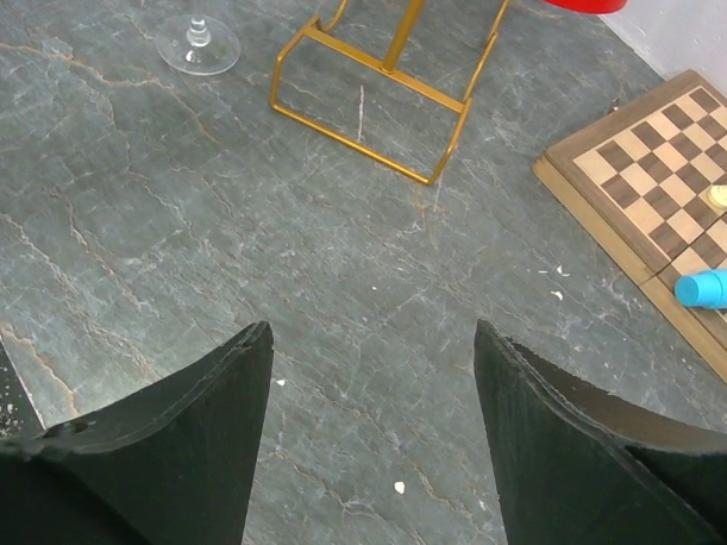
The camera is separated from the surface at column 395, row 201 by 42.0 cm.
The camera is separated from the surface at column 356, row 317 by 36.3 cm.
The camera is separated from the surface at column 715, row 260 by 44.1 cm.
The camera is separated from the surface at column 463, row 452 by 33.5 cm.
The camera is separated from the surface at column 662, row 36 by 59.9 cm.
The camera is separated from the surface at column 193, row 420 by 8.6 cm.
